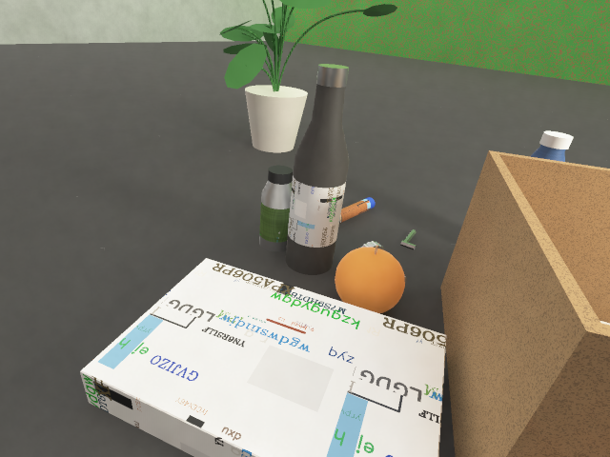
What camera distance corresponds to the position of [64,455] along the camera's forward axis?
0.829 ft

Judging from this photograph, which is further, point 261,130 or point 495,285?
point 261,130

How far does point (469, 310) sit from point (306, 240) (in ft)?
0.60

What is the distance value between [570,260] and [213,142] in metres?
0.70

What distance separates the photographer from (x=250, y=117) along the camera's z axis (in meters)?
0.82

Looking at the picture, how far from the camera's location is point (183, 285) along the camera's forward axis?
36.4 cm

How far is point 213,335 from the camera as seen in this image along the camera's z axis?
0.31 metres

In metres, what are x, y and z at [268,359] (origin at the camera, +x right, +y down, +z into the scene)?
(-0.029, 0.103, 0.298)

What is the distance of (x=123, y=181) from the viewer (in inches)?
25.12

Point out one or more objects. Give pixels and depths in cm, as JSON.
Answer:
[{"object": "marker", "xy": [356, 208], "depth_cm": 59.8}, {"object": "box", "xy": [272, 372], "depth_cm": 28.8}, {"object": "bottle", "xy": [275, 208], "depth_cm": 46.6}]

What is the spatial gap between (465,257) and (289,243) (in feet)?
0.63

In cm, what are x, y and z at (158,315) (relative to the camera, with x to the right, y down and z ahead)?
(-12.8, 7.6, 32.5)

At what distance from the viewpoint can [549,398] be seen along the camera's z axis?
0.604 ft

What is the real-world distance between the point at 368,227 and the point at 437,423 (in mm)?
343

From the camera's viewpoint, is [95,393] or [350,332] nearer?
[95,393]

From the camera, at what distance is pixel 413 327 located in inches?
13.68

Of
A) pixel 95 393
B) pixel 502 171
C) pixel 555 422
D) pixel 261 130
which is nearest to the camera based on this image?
pixel 555 422

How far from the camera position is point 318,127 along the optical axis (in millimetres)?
389
